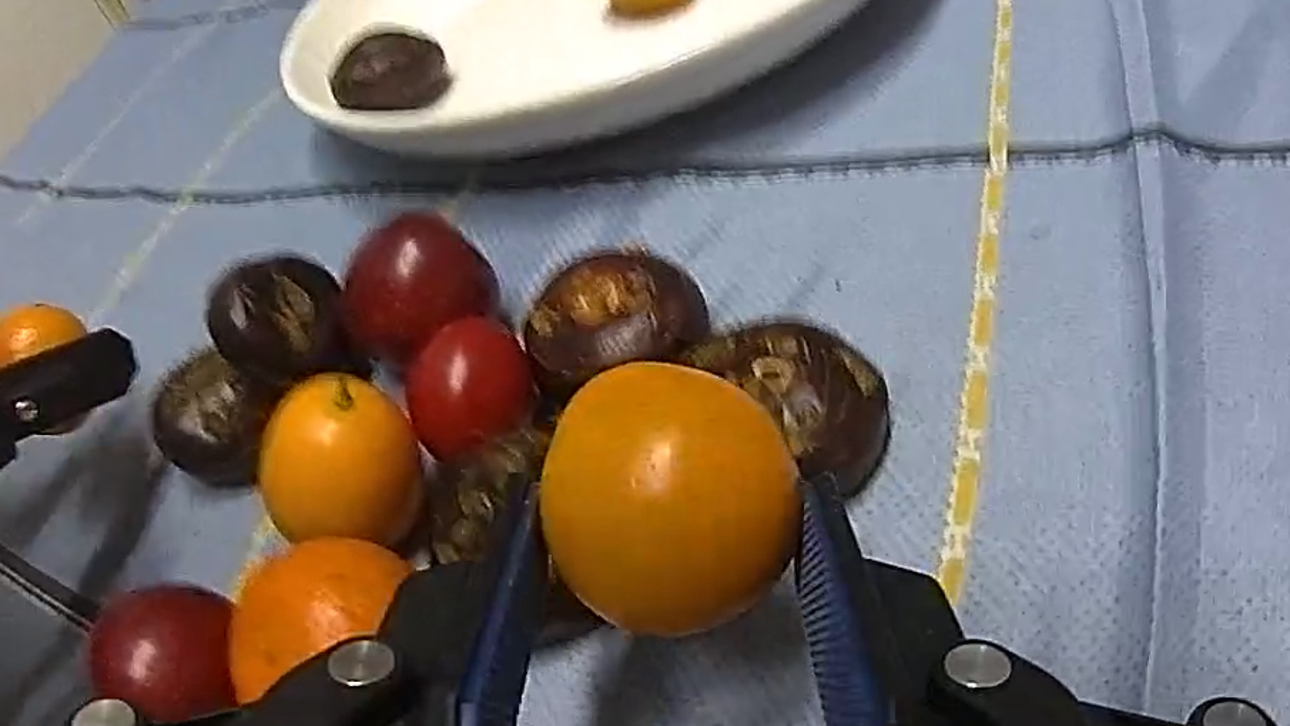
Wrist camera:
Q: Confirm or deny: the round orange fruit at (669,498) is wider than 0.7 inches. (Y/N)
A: Y
